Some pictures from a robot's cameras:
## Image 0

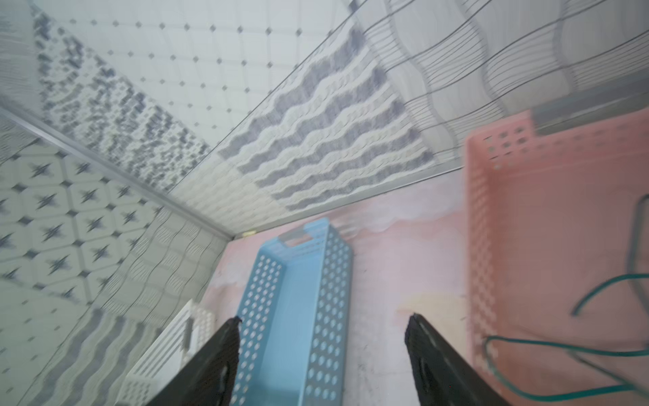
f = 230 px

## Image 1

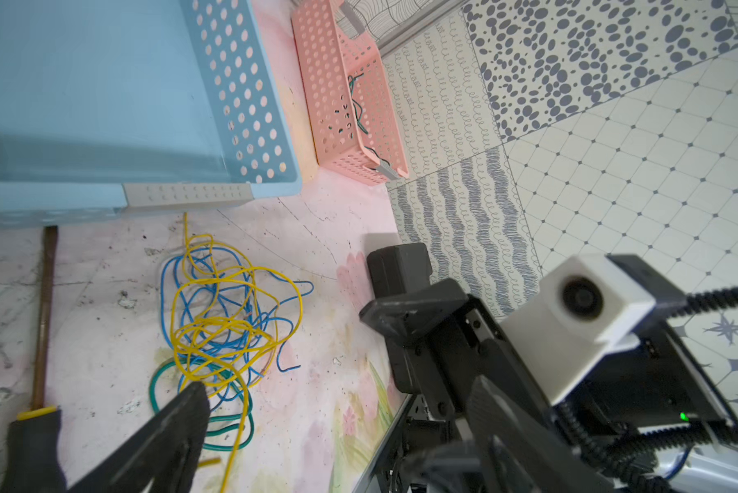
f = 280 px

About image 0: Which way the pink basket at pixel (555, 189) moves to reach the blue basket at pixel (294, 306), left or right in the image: left.
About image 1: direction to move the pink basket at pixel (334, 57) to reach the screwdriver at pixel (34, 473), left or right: left
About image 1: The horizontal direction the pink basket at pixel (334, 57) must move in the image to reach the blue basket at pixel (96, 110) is left.
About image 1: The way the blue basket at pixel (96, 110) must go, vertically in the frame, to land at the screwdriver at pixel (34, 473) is down.
